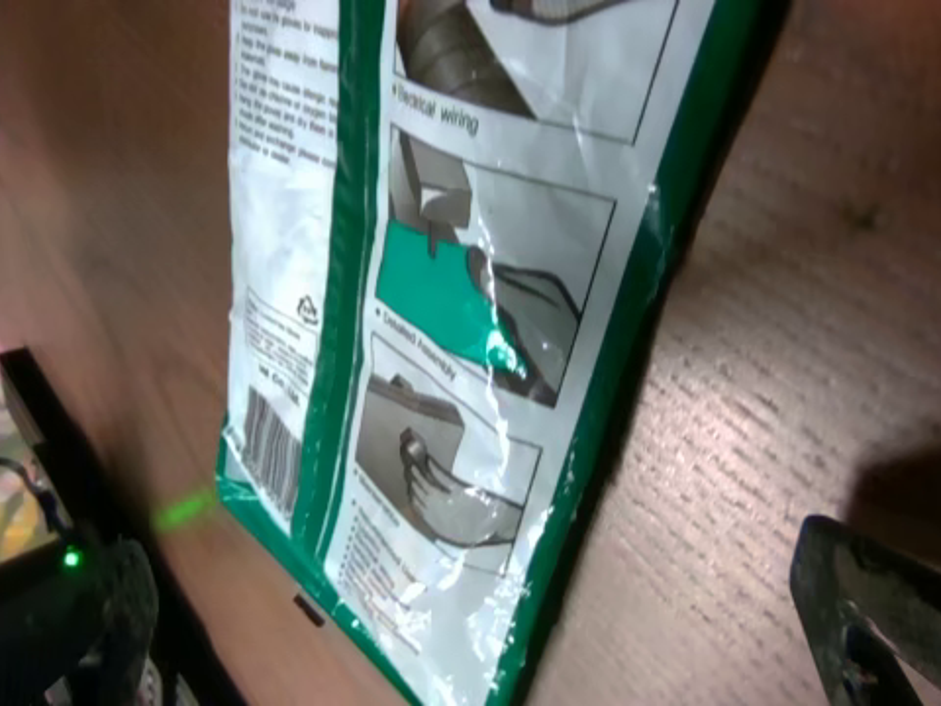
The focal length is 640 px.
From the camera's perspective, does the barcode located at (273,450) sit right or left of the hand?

Left

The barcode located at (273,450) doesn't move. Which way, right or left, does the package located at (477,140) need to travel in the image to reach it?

Left

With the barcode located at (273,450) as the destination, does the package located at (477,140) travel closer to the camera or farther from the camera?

Farther

